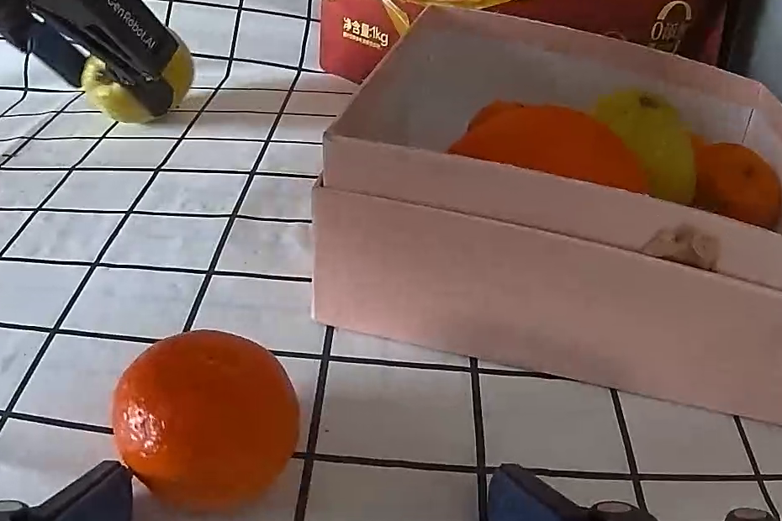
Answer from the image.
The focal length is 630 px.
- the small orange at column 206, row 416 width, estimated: 44 millimeters.
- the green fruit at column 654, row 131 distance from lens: 211 millimeters.
